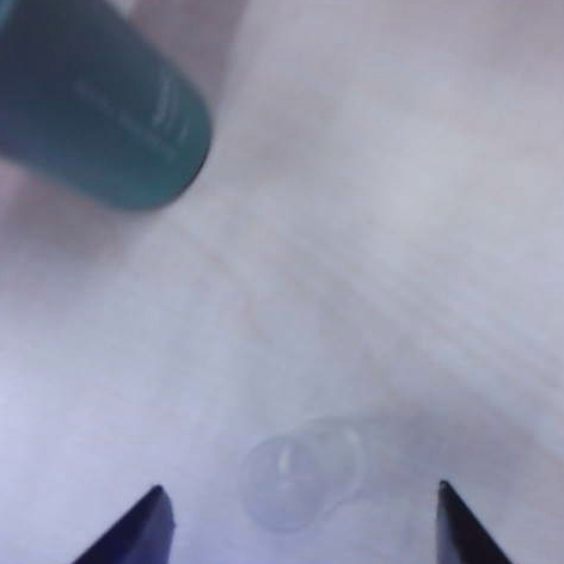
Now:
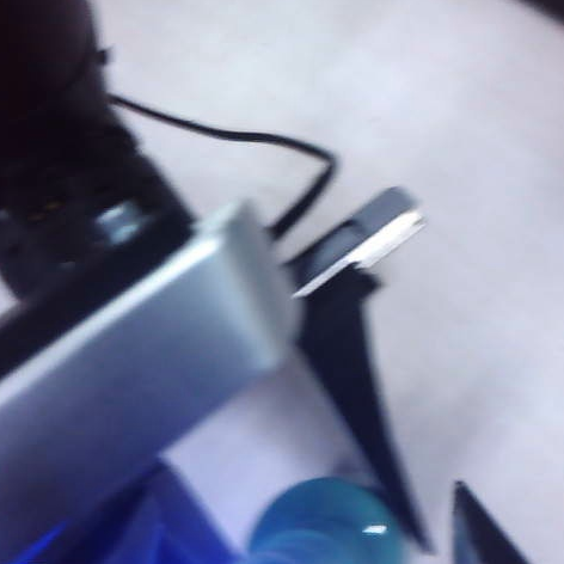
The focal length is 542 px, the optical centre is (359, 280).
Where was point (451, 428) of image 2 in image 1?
[308, 159]
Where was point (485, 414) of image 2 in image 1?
[349, 123]
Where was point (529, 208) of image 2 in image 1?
out of view
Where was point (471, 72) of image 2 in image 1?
out of view
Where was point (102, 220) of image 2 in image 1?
out of view
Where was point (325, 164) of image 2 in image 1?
out of view
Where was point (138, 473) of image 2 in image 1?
on the gripper
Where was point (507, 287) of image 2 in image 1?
out of view
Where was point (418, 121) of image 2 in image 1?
out of view
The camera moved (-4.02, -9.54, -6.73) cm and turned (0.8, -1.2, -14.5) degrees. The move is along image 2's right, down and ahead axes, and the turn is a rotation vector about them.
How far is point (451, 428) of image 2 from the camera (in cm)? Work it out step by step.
Match in image 1: (308, 159)
Lens distortion: small
With the camera's turn undone = (308, 159) rotated by (-0.8, 1.2, 14.5) degrees = (350, 160)
Shift in y = 160 - 428 = -268 px
Pixels from centre = 160 - 280 = -120 px
Depth = (focal length * move down - pixels from centre * move ahead) / shift = (542 * (-9.54) - (-120) * (-6.73)) / (-268) = (-5170.68 - 807.6) / (-268) = -5978.28 / (-268) = 22.3 cm
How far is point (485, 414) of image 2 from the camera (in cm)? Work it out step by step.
Match in image 1: (349, 123)
Lens distortion: small
With the camera's turn undone = (349, 123) rotated by (-0.8, 1.2, 14.5) degrees = (399, 135)
Shift in y = 135 - 414 = -279 px
Pixels from centre = 135 - 280 = -145 px
Depth = (focal length * move down - pixels from centre * move ahead) / shift = (542 * (-9.54) - (-145) * (-6.73)) / (-279) = (-5170.68 - 975.85) / (-279) = -6146.53 / (-279) = 22.0 cm
